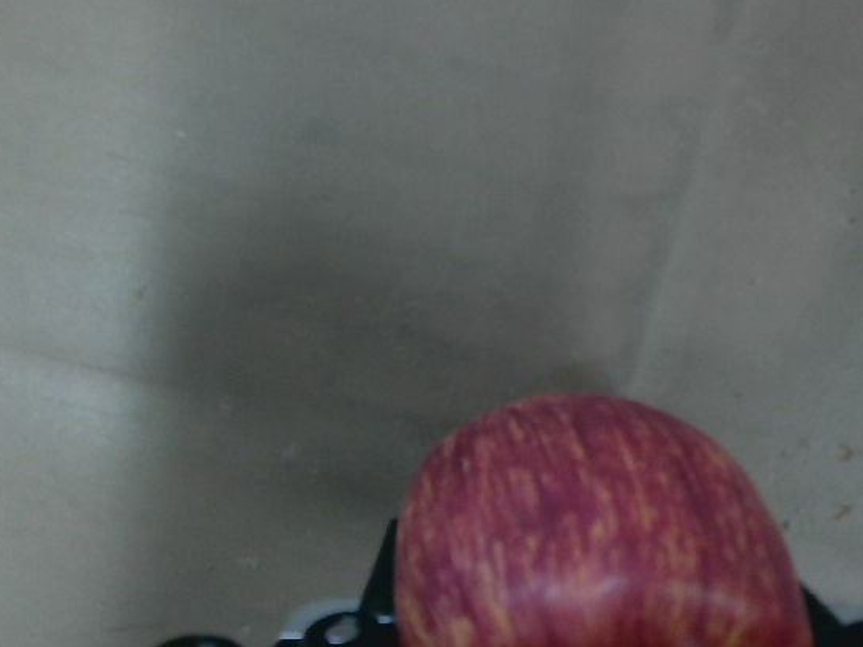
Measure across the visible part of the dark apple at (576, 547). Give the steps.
Actual span ≈ 6.3 cm
Opposite edges: (396, 547), (784, 547)
Span in the image = 784 - 396 = 388 px
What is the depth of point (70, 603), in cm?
18.1
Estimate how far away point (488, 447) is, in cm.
12.6
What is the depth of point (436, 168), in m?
0.156
